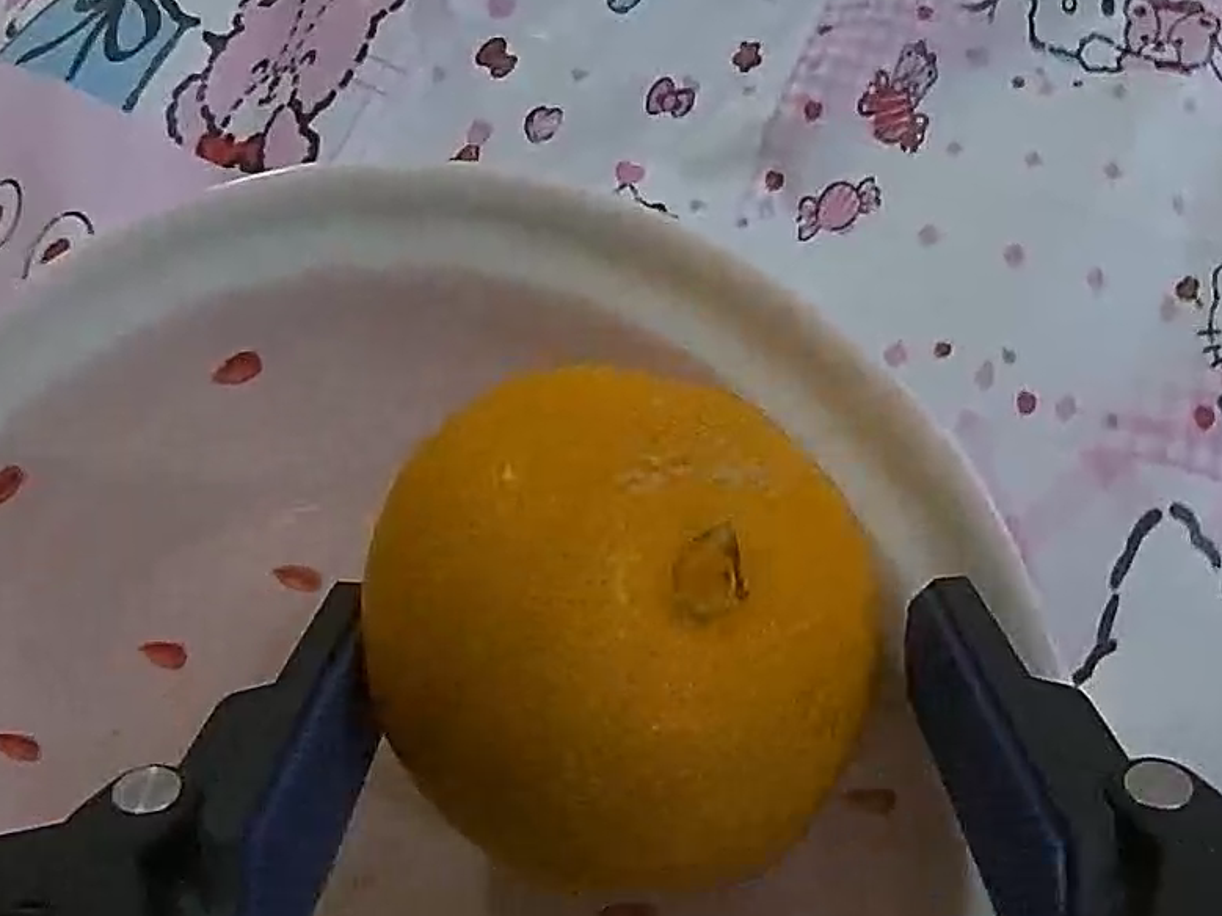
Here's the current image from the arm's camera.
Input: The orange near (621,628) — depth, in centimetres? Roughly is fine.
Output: about 9 cm
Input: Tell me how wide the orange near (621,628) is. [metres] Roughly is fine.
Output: about 0.06 m
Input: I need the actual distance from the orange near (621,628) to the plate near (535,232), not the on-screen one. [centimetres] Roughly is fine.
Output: about 7 cm
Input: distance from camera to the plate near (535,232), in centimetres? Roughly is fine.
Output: about 15 cm
